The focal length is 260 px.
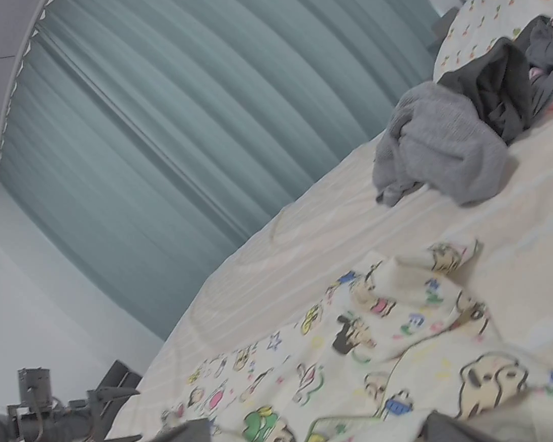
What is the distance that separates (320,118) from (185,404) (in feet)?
4.609

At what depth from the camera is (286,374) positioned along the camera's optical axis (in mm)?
245

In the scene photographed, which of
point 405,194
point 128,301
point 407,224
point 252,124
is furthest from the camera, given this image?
point 128,301

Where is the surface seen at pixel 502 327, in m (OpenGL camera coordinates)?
(0.145, -0.060, -0.121)

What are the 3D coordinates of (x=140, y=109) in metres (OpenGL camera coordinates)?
(-0.869, 0.743, -1.612)

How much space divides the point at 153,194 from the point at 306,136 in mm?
1098

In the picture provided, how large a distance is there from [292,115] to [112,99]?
121.0 cm

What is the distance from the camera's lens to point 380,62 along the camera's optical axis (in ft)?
4.177

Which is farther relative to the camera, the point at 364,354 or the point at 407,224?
the point at 407,224

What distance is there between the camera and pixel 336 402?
167 millimetres

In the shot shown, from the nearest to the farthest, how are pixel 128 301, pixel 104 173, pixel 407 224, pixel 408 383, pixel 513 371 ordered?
1. pixel 513 371
2. pixel 408 383
3. pixel 407 224
4. pixel 104 173
5. pixel 128 301

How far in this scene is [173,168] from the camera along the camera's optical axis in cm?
170.9

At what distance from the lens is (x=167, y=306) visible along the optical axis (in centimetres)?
220.0

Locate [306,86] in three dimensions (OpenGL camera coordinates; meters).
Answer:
(0.143, 0.718, -1.372)

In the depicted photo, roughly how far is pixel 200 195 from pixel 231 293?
3.513ft

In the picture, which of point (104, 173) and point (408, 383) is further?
point (104, 173)

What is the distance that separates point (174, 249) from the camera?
1.945 meters

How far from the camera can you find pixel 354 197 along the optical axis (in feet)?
1.883

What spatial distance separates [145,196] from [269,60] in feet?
3.908

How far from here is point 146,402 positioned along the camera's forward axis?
0.640m

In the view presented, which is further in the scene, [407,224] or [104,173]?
[104,173]

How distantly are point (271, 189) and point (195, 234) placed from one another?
0.650 meters

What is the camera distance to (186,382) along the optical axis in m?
0.491
